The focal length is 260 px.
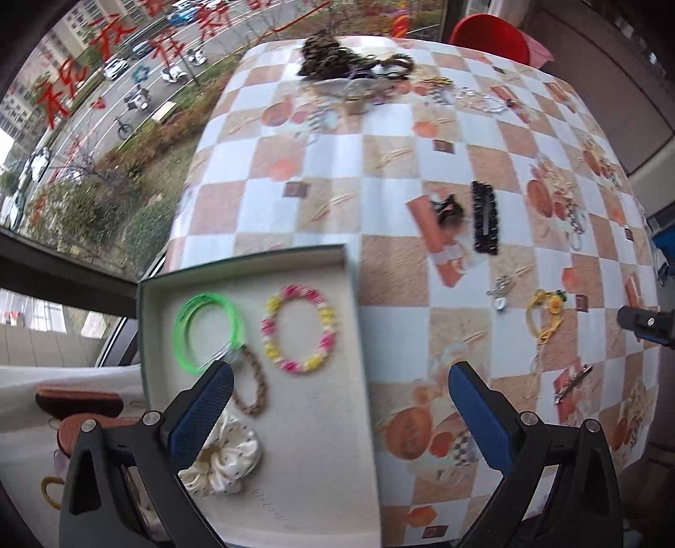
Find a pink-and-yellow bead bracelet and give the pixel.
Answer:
(300, 329)

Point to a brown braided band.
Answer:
[253,387]

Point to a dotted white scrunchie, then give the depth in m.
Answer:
[224,456], 0.175 m

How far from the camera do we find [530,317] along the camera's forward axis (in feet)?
0.681

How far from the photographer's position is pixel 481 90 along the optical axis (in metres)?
0.294

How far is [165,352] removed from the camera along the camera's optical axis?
0.733 ft

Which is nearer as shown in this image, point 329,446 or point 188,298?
point 329,446

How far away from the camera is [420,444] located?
18.9 cm

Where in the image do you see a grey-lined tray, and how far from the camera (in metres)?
[312,463], 0.188 metres

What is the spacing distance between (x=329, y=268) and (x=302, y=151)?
0.146 metres

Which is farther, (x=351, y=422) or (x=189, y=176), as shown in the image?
(x=189, y=176)

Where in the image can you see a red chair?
(490, 38)

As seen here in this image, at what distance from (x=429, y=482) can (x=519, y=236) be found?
269 mm

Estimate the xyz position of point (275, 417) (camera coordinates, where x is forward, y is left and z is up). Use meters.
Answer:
(0.201, 0.056, -0.126)

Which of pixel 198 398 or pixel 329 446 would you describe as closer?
pixel 198 398

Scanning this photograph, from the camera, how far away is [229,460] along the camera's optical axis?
171 millimetres

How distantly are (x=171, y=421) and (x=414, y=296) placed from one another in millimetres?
207

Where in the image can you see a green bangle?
[198, 333]

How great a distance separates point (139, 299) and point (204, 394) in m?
0.199

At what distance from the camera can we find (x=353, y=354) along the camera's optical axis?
213mm

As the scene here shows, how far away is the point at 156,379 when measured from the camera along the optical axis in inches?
7.99

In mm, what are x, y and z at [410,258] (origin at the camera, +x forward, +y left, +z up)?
(234, -68, 14)

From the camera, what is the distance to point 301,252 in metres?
0.212
